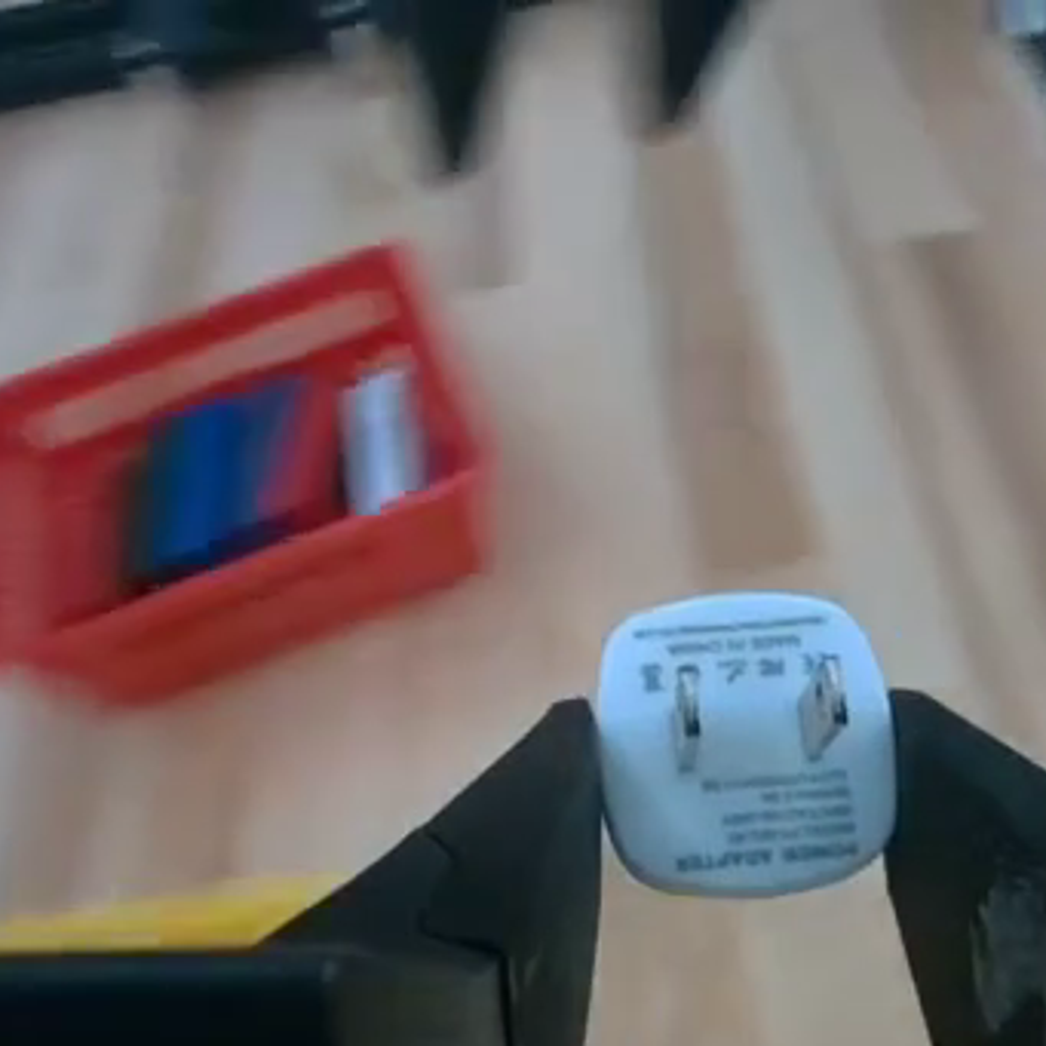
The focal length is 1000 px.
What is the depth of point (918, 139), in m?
0.41
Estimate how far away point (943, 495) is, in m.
0.32
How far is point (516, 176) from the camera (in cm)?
43.7
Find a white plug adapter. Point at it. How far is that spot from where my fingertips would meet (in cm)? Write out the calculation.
Where the fingertips would meet: pixel (749, 735), depth ≈ 11.0 cm
White plug adapter: pixel (743, 746), depth ≈ 9.7 cm
Forward = object depth − fingertip depth = 9.7 − 11.0 = -1.3 cm
Right of the fingertips ≈ -0.2 cm
Down from the fingertips ≈ -0.1 cm
Straight-line distance = √(forward² + right² + down²) = √((-1.3)² + (-0.2)² + (-0.1)²) = 1.3 cm
